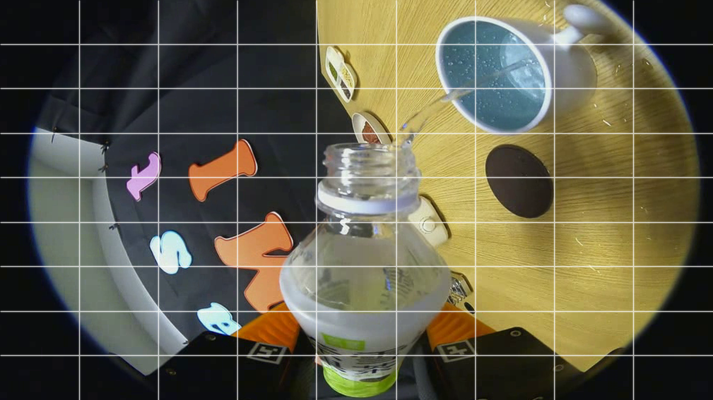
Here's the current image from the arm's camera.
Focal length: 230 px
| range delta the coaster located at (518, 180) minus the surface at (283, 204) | -0.508 meters. |
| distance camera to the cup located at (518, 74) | 0.133 meters. |
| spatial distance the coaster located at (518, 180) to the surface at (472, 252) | 0.232 meters. |
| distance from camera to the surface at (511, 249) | 0.297 meters. |
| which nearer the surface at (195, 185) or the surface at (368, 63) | The surface at (368, 63). |
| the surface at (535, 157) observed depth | 0.196 meters. |
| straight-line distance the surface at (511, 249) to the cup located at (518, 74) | 0.290 meters. |
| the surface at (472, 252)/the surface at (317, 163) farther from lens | The surface at (317, 163). |
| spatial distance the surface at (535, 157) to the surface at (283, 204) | 0.706 meters. |
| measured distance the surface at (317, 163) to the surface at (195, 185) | 0.499 meters. |
